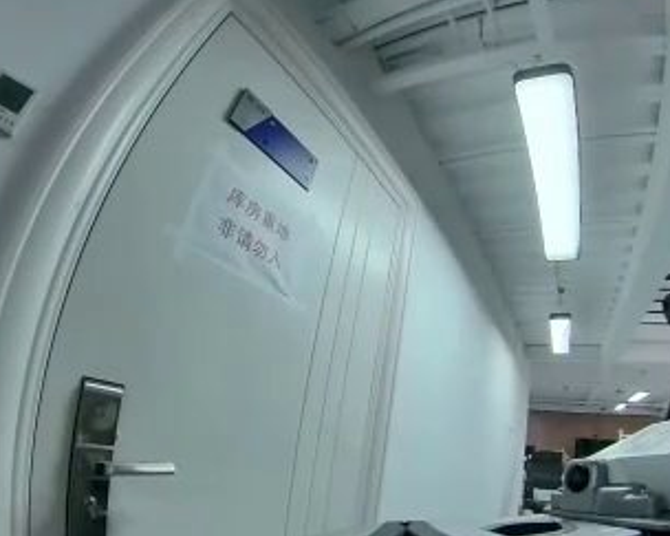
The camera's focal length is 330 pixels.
How far back from the lens is point (144, 391)? A rough figure will do.
54 cm
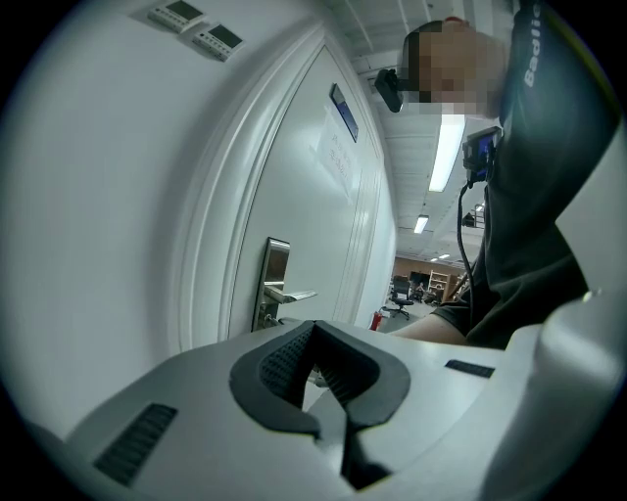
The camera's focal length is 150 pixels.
How far back from the lens is point (399, 259)? A rough figure will do.
451 cm
